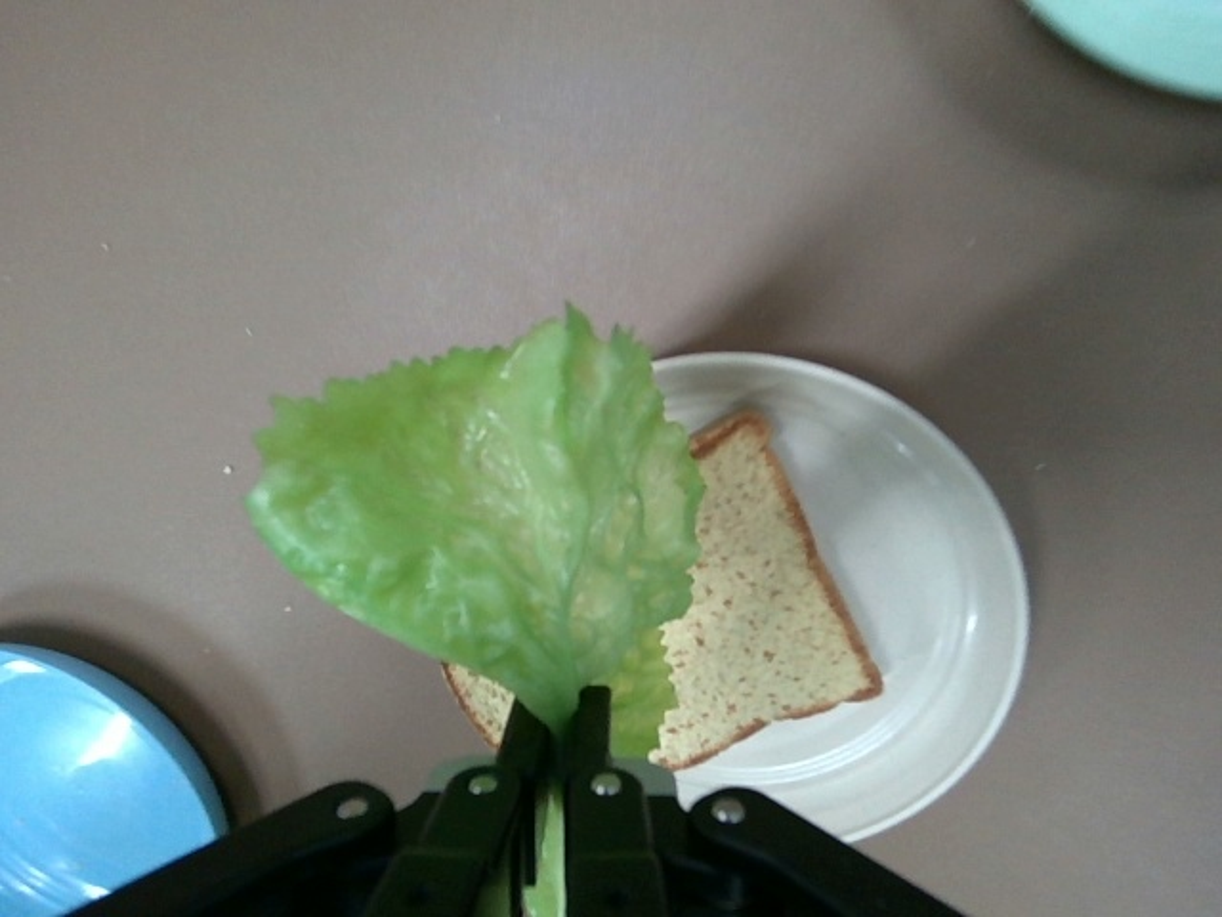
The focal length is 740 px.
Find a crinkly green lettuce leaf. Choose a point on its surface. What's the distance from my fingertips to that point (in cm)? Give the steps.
Where the fingertips would meet: at (567, 731), depth ≈ 16.4 cm
Crinkly green lettuce leaf: at (493, 501), depth ≈ 14.4 cm
Forward = object depth - fingertip depth = 14.4 - 16.4 = -2.0 cm
Right of the fingertips ≈ -1.3 cm
Down from the fingertips ≈ -5.2 cm
Distance = √(forward² + right² + down²) = √((-2.0)² + (-1.3)² + (-5.2)²) = 5.7 cm
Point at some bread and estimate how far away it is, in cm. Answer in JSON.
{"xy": [766, 648], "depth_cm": 26.3}
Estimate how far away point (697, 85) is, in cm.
23.5
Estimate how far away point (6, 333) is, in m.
0.314
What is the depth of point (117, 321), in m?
0.301
